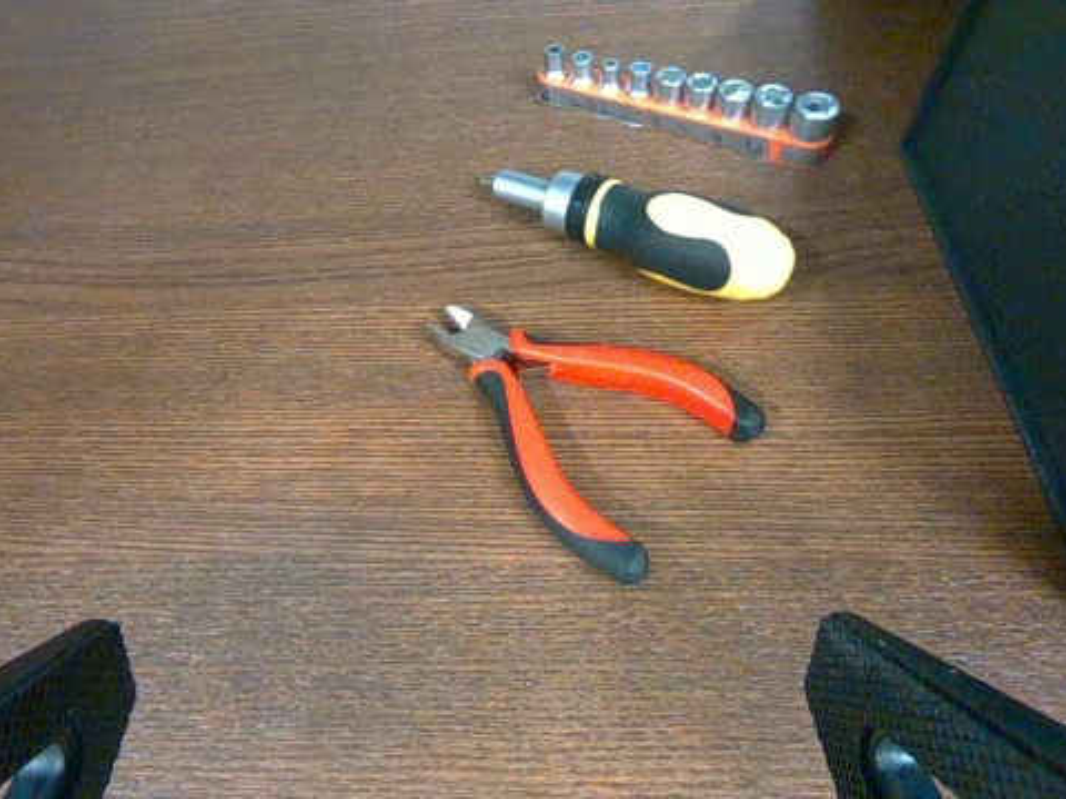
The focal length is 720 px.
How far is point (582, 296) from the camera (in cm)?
25.4
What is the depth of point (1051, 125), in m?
0.191
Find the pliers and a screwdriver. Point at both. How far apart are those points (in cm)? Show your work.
Pliers: at (647, 373), depth ≈ 22.1 cm
Screwdriver: at (707, 247), depth ≈ 22.5 cm
Difference in the image plane ≈ 4.5 cm
Depth difference = 22.5 - 22.1 = 0.4 cm
Distance = √(difference in the image plane² + depth difference²) = √(4.5² + 0.4²) = 4.5 cm
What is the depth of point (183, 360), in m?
0.260
